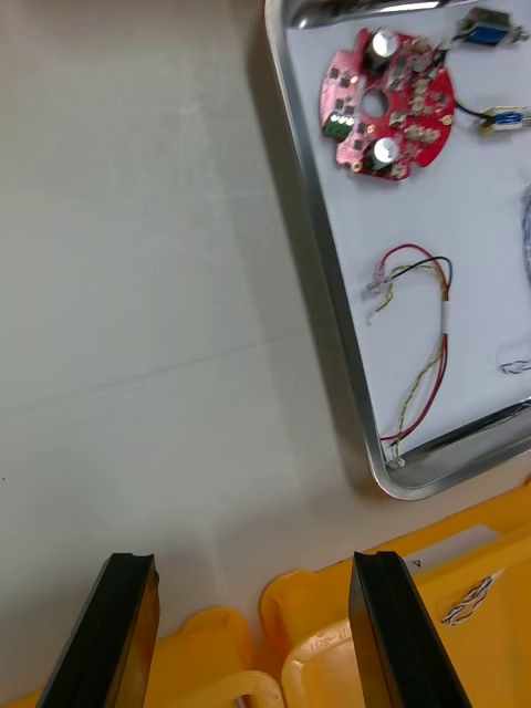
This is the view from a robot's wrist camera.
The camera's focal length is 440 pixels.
Now find how far the bare table at 144,277 is from the spot at pixel 198,621.
(A) 0.12 metres (B) 0.89 metres (C) 0.46 metres (D) 0.23 metres
-> (D)
Camera distance of the bare table at 144,277?
(A) 0.06 metres (B) 0.12 metres (C) 0.03 metres (D) 0.26 metres
-> (D)
How far is the spot at pixel 198,621 from where the picture was taken?
(A) 0.30 metres (B) 0.62 metres
-> (A)
